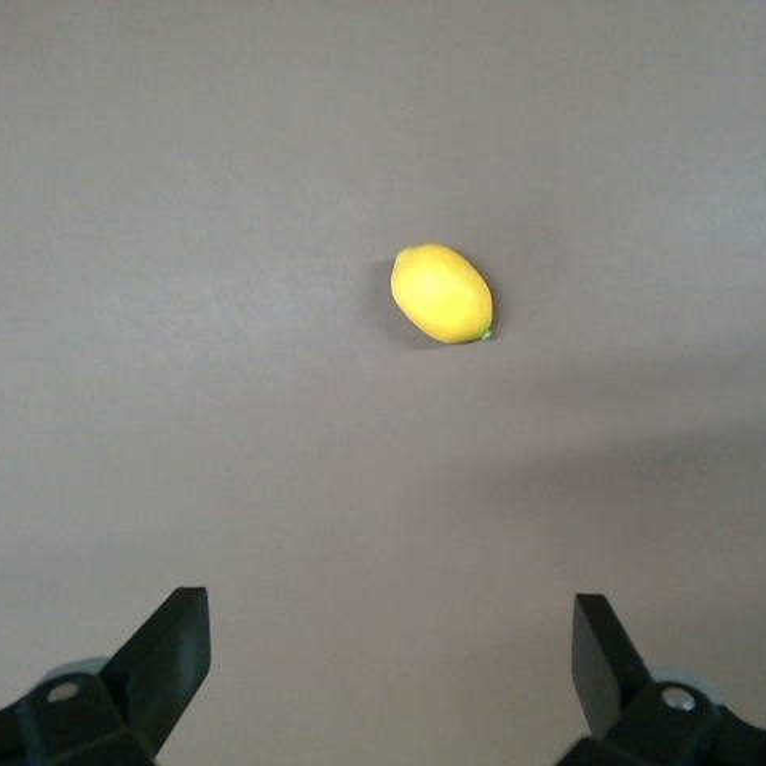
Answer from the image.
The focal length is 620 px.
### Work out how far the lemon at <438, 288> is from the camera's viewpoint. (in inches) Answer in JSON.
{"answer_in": 17.9}

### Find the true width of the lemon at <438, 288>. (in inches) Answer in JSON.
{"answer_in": 2.9}

